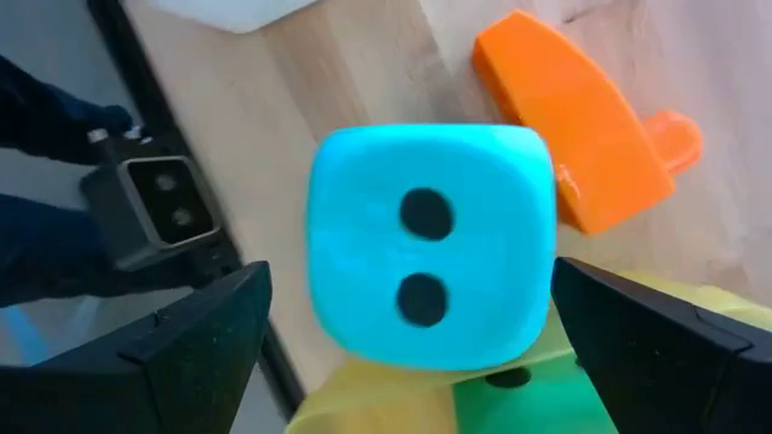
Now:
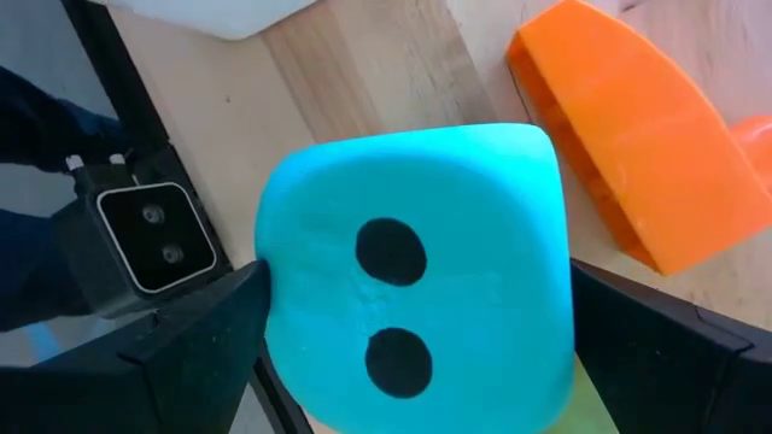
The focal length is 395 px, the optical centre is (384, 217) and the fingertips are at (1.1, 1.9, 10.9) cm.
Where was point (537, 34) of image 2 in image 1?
[492, 41]
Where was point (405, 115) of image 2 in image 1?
[385, 103]
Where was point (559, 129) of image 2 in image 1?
[512, 118]
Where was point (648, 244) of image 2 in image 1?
[578, 210]
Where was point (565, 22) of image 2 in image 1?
[514, 32]
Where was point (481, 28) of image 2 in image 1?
[450, 32]
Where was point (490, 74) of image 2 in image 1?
[456, 71]
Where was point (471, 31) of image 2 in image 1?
[441, 35]
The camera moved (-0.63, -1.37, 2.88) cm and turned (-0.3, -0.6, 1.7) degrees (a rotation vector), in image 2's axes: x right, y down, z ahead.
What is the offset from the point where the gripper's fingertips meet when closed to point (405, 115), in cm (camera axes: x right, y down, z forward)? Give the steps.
Same point in image 1: (385, 103)
Lens distortion: small
Corrected for the turn = (385, 103) rotated by (0.3, 0.6, -1.7) degrees = (386, 101)
Disparity in x = 386 - 405 = -19 px
Pixels from centre = 386 - 384 = 2 px
Depth = (focal length * move right - pixels from centre * move ahead) / disparity = (395 * (-0.63) - 2 * 2.88) / (-19) = (-248.85 - 5.76) / (-19) = -254.61 / (-19) = 13.4 cm
Right of the camera = (x - centre x) * depth / focal length = (405 - 384) * 13.4 / 395 = 0.7 cm
Down from the camera = (y - centre y) * depth / focal length = (115 - 217) * 13.4 / 395 = -3.5 cm
Offset = (right, down, depth) - fingertips = (0.7, -3.5, 13.4) - (1.1, 1.9, 10.9) = (-0.4, -5.4, 2.5) cm
Is that point where the fingertips would close? no
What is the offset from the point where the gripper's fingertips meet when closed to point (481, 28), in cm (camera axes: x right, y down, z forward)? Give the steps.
Same point in image 1: (450, 32)
Lens distortion: small
Corrected for the turn = (450, 32) rotated by (0.3, 0.6, -1.7) degrees = (449, 27)
Disparity in x = 449 - 481 = -32 px
Pixels from centre = 449 - 384 = 65 px
Depth = (focal length * move right - pixels from centre * move ahead) / disparity = (395 * (-0.63) - 65 * 2.88) / (-32) = (-248.85 - 187.2) / (-32) = -436.05 / (-32) = 13.6 cm
Right of the camera = (x - centre x) * depth / focal length = (481 - 384) * 13.6 / 395 = 3.3 cm
Down from the camera = (y - centre y) * depth / focal length = (28 - 217) * 13.6 / 395 = -6.5 cm
Offset = (right, down, depth) - fingertips = (3.3, -6.5, 13.6) - (1.1, 1.9, 10.9) = (2.2, -8.4, 2.7) cm
Is that point where the fingertips would close? no
